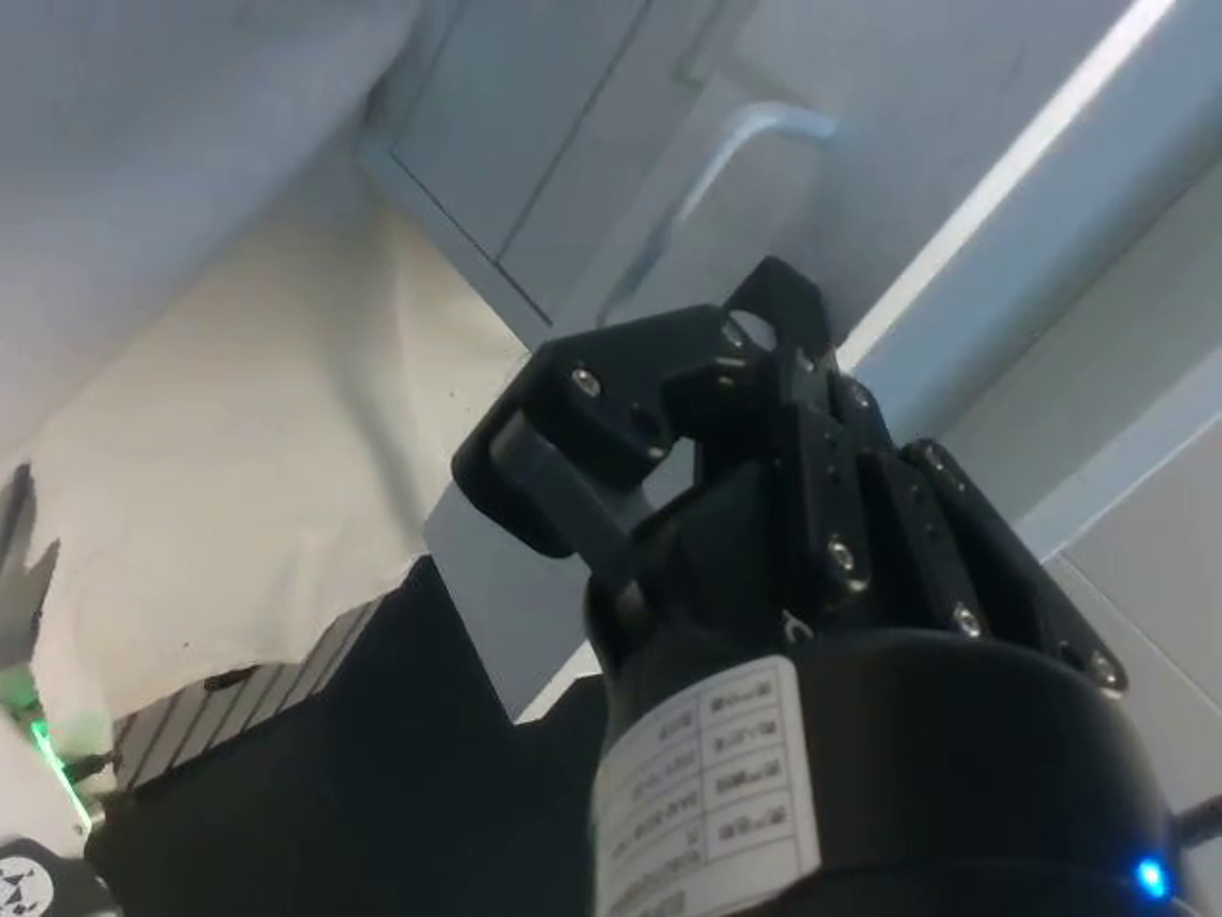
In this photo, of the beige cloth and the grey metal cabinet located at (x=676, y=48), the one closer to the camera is the grey metal cabinet.
